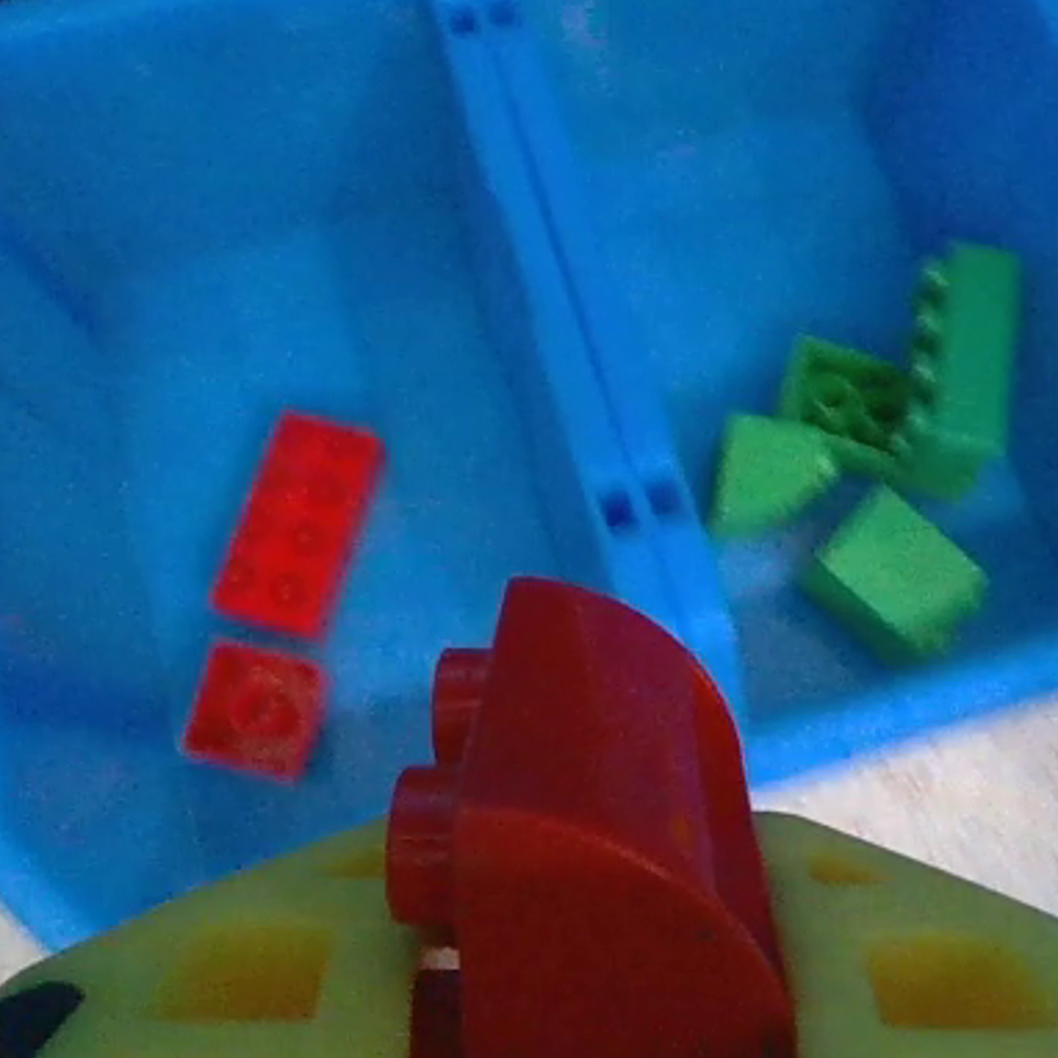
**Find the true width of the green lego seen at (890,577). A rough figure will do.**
About 0.04m.

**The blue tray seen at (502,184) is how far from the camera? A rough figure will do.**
About 0.26m.

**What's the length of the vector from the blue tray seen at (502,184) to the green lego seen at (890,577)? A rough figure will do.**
About 0.15m.

